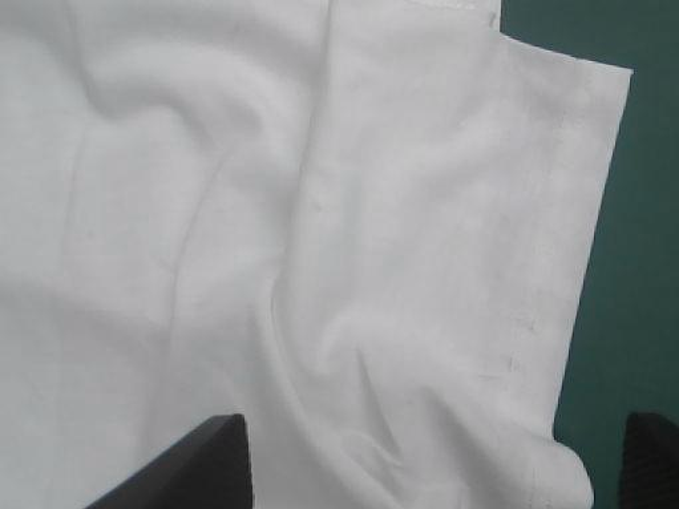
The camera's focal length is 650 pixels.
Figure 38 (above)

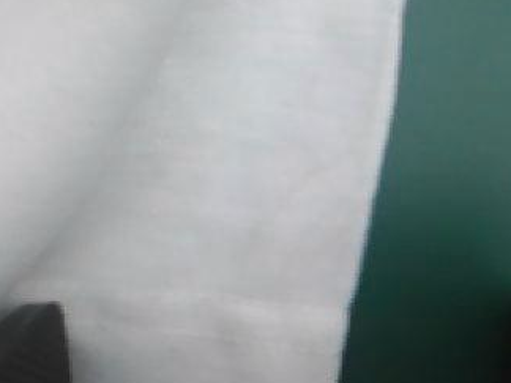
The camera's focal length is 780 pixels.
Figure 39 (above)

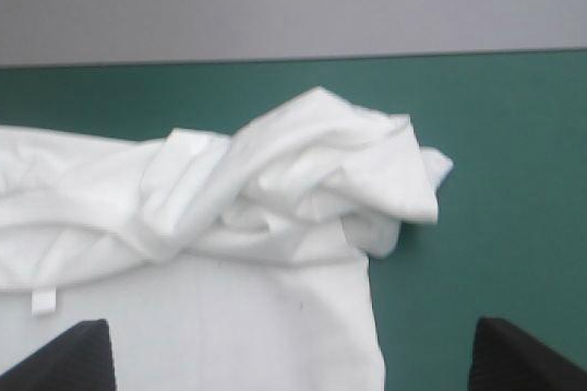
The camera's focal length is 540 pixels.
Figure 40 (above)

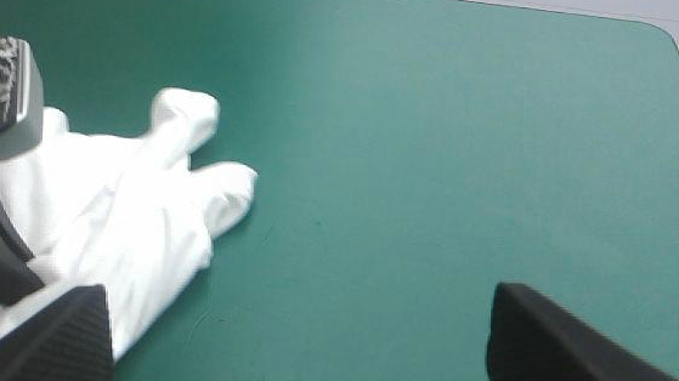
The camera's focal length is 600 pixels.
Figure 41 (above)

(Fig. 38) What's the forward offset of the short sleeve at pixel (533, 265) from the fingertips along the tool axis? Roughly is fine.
About 5 inches
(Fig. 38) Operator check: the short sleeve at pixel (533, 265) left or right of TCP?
Right
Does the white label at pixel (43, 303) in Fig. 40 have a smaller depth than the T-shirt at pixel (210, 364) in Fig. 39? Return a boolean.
False
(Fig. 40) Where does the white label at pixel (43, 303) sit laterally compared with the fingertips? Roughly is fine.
Left by 6 inches
